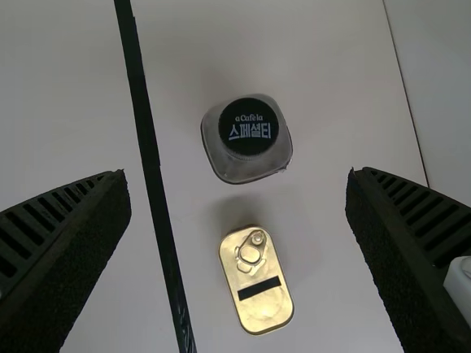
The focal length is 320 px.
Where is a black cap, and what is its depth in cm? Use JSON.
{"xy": [248, 121], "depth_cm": 20.4}
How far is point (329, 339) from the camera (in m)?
0.354
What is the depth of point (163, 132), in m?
0.362
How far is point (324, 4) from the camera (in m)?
0.390
